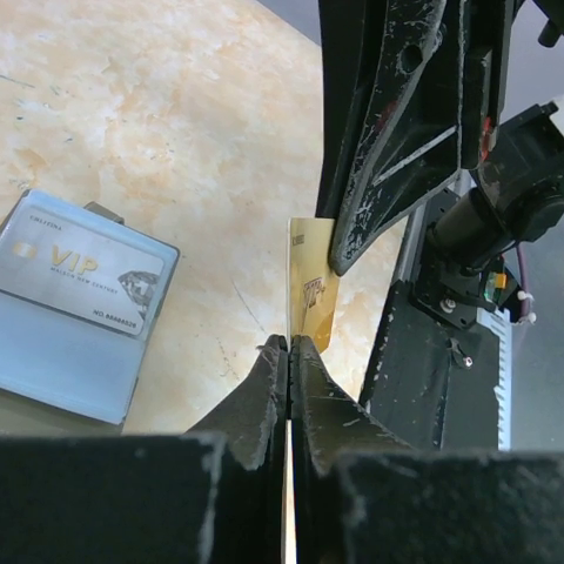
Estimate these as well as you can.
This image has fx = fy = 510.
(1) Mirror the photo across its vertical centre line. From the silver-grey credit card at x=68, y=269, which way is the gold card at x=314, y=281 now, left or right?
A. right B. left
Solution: B
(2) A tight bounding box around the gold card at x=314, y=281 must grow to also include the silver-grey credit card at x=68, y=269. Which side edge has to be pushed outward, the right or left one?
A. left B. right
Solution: A
